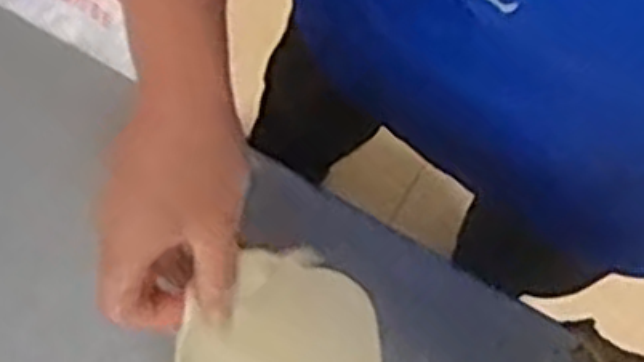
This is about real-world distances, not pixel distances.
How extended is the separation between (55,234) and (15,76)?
0.341 feet

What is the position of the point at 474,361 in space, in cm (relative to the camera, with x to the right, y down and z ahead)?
(8.7, 10.3, 57.7)

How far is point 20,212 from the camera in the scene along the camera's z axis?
57.6 cm

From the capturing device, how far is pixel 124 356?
56.0 cm

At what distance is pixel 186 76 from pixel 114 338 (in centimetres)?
19.3

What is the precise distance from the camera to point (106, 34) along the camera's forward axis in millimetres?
1203

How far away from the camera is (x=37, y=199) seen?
577mm

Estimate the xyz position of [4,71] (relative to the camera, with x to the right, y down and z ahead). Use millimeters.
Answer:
(-194, -67, 598)

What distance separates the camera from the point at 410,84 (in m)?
0.652

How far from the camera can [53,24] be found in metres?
1.136

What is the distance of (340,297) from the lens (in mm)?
564

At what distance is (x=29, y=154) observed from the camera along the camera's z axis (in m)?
0.587

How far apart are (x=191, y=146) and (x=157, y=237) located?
0.143ft

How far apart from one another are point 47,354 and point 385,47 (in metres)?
0.272

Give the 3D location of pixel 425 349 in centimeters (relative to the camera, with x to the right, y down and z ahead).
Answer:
(5.9, 9.7, 57.7)

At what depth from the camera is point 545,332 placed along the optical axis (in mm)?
586
